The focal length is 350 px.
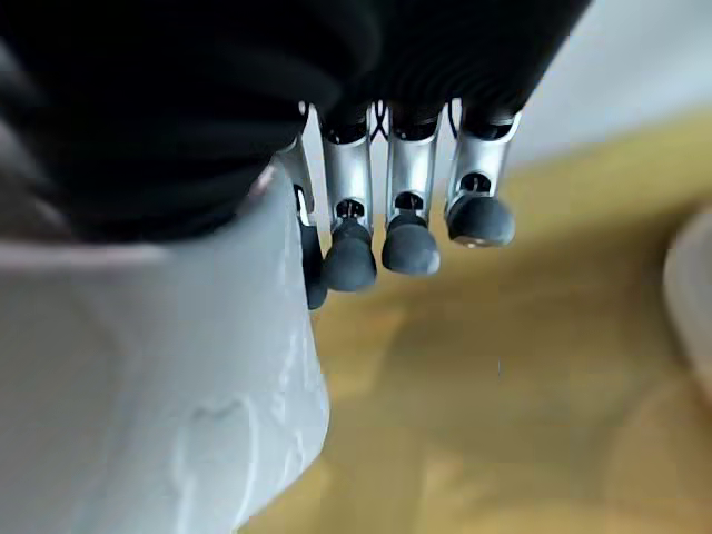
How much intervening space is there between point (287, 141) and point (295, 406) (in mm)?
52

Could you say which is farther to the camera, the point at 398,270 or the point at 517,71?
the point at 398,270

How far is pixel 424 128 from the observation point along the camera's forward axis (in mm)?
114

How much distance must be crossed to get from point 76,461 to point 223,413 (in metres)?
0.022

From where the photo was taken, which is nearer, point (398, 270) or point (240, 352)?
point (240, 352)

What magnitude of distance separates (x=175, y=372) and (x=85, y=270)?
0.021 metres

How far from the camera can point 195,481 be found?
6.2cm

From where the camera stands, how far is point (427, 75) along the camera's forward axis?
0.200 feet

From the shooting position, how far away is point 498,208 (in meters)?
0.110

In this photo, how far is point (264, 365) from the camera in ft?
0.216

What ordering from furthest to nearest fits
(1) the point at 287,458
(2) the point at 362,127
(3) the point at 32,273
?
1. (2) the point at 362,127
2. (1) the point at 287,458
3. (3) the point at 32,273

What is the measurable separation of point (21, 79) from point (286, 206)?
0.125ft

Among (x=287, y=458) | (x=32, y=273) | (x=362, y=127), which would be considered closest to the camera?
(x=32, y=273)

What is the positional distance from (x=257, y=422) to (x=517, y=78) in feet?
0.261

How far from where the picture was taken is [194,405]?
2.40 inches

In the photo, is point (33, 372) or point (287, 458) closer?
point (33, 372)

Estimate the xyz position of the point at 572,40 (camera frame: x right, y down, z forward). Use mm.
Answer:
(120, -127, 179)

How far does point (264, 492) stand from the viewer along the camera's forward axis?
2.85 inches

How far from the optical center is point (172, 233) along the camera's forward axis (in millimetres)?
54

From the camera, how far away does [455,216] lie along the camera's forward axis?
0.113 metres

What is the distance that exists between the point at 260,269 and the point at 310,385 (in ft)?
0.103

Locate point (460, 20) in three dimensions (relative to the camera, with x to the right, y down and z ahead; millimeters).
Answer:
(17, -38, 50)

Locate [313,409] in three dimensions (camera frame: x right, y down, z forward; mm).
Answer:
(-6, 29, 80)
